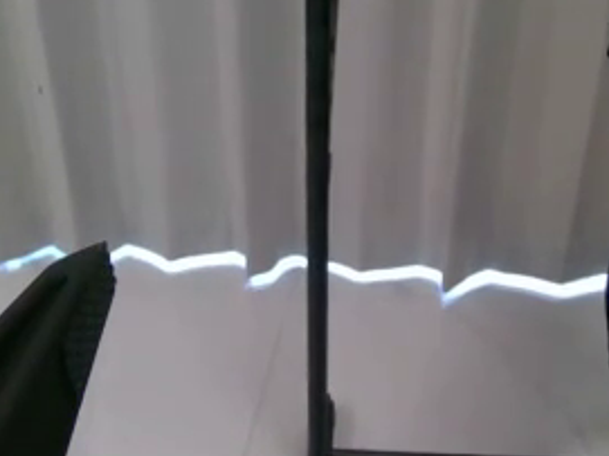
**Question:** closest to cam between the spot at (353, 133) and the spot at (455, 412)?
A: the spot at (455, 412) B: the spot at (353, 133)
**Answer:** A

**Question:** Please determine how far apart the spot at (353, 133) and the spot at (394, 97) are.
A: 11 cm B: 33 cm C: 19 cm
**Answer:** A

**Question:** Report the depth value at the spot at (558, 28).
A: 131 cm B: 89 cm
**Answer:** A

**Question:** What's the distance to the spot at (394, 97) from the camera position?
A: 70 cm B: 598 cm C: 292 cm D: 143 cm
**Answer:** D

